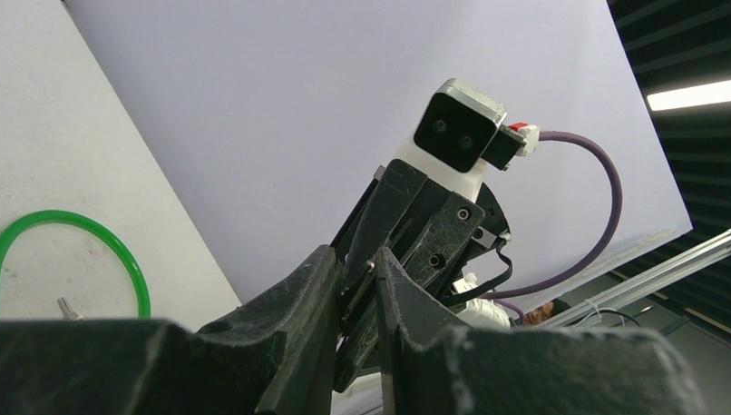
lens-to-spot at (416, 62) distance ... 0.769 m
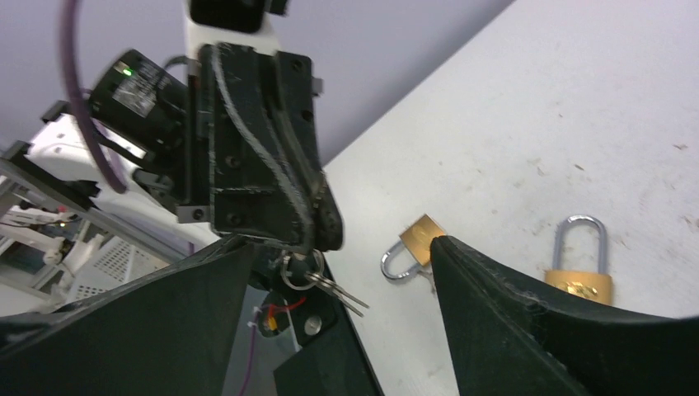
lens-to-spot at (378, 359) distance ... 0.434 m
